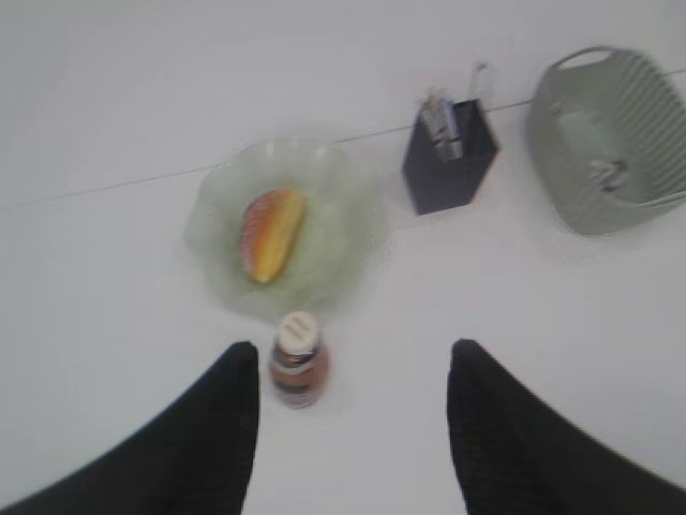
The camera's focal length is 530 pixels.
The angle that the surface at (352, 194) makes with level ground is 45 degrees.
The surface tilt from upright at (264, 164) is 46 degrees.
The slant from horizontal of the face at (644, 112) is 81 degrees.
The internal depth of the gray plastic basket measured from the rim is 69 mm.
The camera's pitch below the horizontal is 66 degrees.
